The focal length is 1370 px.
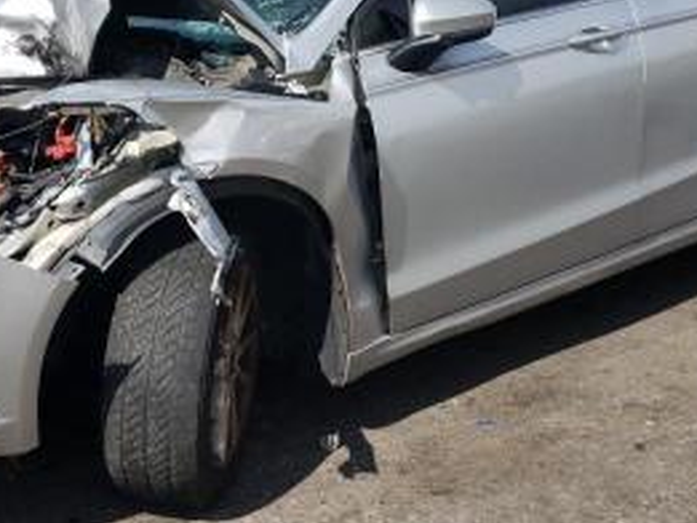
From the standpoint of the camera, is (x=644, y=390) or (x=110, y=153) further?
(x=644, y=390)

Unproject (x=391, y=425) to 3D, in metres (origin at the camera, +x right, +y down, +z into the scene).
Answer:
(0.12, 0.49, 4.16)

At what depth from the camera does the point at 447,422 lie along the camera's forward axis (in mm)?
4179

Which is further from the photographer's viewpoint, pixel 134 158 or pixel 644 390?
pixel 644 390

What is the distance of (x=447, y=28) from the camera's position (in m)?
3.74

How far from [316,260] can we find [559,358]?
4.07ft

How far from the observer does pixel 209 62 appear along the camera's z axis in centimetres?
383

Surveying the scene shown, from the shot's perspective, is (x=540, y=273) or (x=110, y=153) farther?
(x=540, y=273)

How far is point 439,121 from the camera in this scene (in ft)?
12.8

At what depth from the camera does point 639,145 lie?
4573mm

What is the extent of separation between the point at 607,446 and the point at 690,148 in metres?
1.29

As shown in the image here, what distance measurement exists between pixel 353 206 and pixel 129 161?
72cm

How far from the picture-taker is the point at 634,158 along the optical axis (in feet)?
15.0

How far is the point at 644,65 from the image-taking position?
14.9 feet

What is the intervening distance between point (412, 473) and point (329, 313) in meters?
0.50

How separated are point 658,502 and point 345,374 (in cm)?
88

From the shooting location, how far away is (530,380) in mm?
4491

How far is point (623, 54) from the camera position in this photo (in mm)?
4477

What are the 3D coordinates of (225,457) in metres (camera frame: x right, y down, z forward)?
(-0.32, 0.50, 3.54)

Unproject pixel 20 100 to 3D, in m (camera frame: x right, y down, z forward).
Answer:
(-0.86, -0.42, 3.50)

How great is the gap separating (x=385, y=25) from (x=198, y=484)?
1411mm
